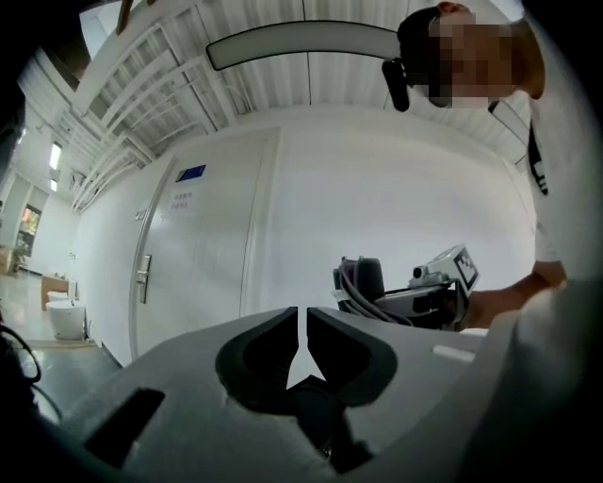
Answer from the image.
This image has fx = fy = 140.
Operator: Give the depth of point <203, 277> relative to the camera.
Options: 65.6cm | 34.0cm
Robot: 65.6cm
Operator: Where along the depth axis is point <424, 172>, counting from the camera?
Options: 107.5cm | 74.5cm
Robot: 74.5cm
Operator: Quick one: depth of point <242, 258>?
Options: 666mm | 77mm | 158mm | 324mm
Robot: 666mm
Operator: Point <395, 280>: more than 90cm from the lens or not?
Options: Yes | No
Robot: No
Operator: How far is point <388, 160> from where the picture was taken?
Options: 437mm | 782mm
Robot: 782mm
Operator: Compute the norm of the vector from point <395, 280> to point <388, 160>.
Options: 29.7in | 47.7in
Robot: 29.7in
